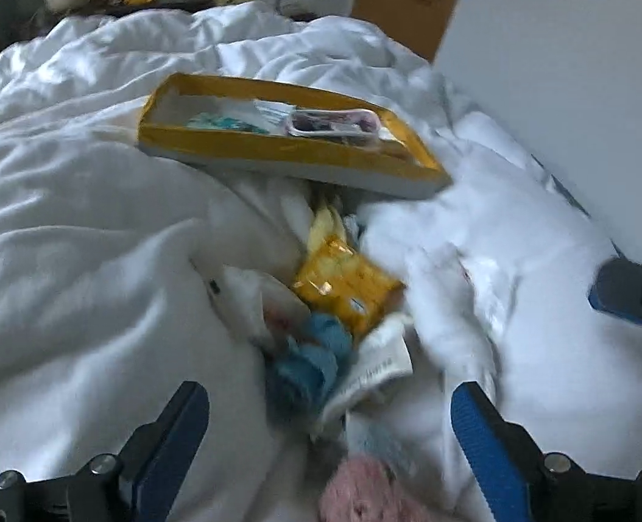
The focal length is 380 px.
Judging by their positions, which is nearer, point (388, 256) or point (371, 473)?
point (371, 473)

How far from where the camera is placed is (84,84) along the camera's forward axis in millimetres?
423

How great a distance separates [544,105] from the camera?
1218 millimetres

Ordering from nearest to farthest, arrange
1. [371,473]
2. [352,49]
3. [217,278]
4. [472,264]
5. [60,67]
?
[371,473], [217,278], [472,264], [60,67], [352,49]

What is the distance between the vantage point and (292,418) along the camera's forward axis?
0.201m

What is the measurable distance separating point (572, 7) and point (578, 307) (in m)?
1.488

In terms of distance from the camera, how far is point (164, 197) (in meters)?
0.218

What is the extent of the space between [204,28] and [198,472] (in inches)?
30.74

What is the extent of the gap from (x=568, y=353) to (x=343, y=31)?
74.9 centimetres

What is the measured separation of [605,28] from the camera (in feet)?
2.836

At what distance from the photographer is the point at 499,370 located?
22.2 cm

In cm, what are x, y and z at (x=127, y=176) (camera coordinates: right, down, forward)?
(-11.7, -5.2, 20.3)

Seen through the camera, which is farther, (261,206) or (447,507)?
(261,206)

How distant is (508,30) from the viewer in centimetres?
127.4

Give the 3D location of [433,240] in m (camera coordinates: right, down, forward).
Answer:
(0.095, -0.018, 0.309)

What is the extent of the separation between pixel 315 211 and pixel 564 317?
0.789 ft

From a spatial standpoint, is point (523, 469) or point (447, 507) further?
point (447, 507)

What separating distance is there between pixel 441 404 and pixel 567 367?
0.291 feet

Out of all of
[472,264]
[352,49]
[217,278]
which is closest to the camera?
[217,278]

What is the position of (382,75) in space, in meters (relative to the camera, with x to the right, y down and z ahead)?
(0.116, -0.359, 0.657)

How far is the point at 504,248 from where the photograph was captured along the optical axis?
0.272 m

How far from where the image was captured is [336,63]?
0.600m

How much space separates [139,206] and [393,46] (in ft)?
3.214
